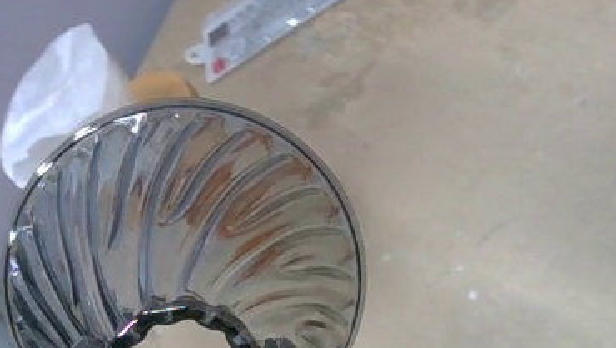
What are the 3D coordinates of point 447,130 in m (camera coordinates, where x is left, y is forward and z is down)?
(-0.095, 0.538, -0.028)

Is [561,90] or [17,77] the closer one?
[561,90]

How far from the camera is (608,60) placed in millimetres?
489

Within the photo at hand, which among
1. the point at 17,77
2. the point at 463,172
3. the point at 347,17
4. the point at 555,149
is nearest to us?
the point at 555,149

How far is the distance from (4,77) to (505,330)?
1.829 feet

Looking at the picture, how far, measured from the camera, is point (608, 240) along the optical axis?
444mm

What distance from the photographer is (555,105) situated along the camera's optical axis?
19.59 inches

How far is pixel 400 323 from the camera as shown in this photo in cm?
49.7

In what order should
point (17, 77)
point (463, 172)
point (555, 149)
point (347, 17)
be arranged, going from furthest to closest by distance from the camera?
1. point (17, 77)
2. point (347, 17)
3. point (463, 172)
4. point (555, 149)

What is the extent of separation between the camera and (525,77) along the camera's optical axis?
519mm

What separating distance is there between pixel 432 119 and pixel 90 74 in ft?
0.804

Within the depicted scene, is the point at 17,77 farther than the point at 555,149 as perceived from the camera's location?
Yes

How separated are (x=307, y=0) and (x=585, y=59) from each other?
261mm

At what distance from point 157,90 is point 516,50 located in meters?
0.246

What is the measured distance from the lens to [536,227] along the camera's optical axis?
472 mm

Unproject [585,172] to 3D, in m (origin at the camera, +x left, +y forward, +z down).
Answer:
(-0.164, 0.469, 0.001)

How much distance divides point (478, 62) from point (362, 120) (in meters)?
0.095

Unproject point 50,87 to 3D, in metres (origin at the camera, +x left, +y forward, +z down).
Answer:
(0.169, 0.466, -0.057)

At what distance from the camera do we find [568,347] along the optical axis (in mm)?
430

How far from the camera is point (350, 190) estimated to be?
56.6cm

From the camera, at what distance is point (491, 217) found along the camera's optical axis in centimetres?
49.0

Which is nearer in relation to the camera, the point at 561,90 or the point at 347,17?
the point at 561,90

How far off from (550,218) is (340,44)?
24.5cm
